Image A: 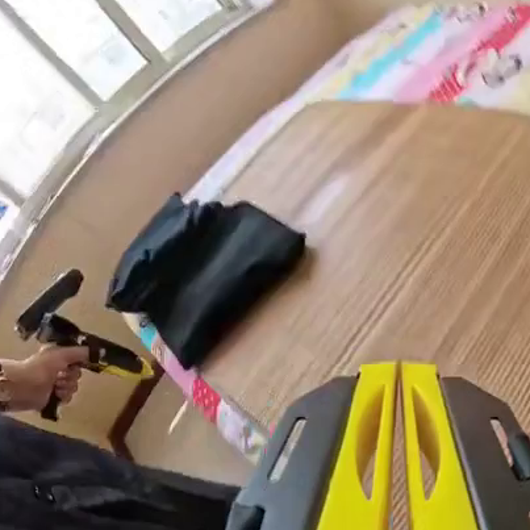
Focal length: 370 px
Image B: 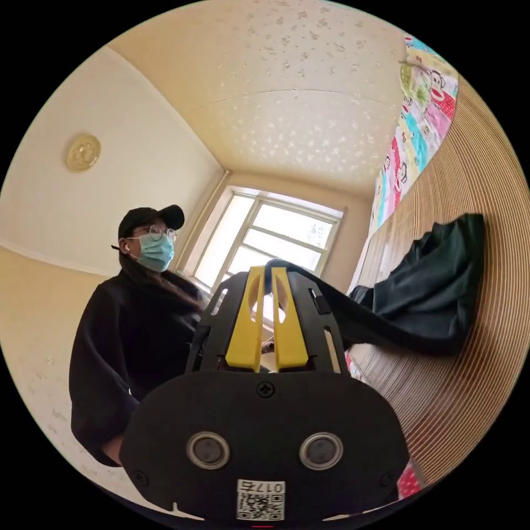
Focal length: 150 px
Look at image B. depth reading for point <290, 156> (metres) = 1.58
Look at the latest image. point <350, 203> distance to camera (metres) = 1.75
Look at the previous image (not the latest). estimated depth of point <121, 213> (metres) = 1.59
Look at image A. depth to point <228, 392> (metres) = 0.66
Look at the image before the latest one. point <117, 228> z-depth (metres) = 1.59
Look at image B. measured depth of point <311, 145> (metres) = 1.29
